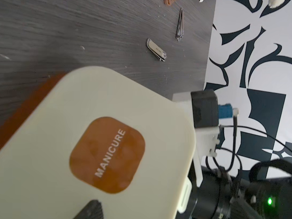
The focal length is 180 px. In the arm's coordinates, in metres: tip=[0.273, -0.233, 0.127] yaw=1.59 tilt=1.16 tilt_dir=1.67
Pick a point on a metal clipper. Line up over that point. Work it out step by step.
Metal clipper: pixel (156, 49)
Going straight down, the gripper lands at: (27, 157)
Offset right in the image ≈ 0.204 m
Offset up in the image ≈ 0.056 m
Image right, in the arm's axes = (cos(yaw), sin(yaw)) = (cos(1.59), sin(1.59)) = (-0.019, 1.000)
Image up, in the arm's axes = (-sin(yaw), cos(yaw)) = (-1.000, -0.019)
Move = offset right × image right + offset up × image up = 0.204 × (-0.019, 1.000) + 0.056 × (-1.000, -0.019) = (-0.060, 0.203) m
Goal = tip + move = (0.273, -0.233) + (-0.060, 0.203) = (0.213, -0.030) m
Length of the move = √((-0.060)² + 0.203²) = 0.212 m
Lined up to begin with (within 0.02 m)? 0.212 ≥ 0.02, so no
